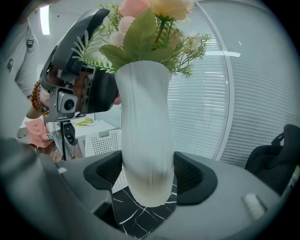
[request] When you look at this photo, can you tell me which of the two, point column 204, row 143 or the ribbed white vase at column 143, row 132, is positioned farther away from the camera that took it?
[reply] point column 204, row 143
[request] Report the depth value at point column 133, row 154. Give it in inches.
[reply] approximately 2.8 in
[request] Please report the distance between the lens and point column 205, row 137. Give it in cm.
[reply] approximately 39.9 cm
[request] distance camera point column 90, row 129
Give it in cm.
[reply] approximately 88.1 cm
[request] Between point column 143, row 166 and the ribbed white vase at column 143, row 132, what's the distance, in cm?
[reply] approximately 3.8 cm
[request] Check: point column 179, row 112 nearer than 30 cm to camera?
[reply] no
